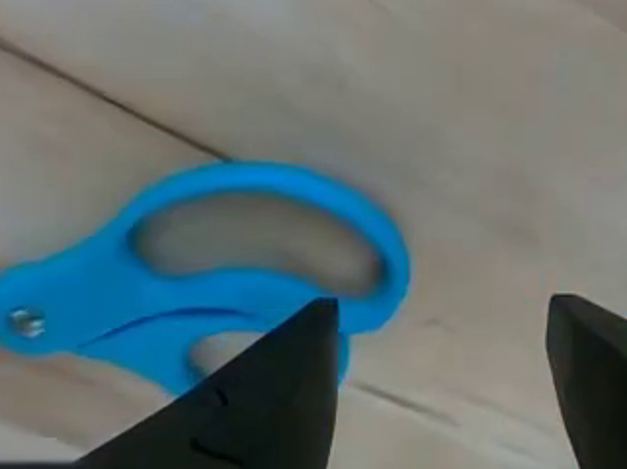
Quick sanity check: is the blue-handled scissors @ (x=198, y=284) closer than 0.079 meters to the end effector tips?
Yes

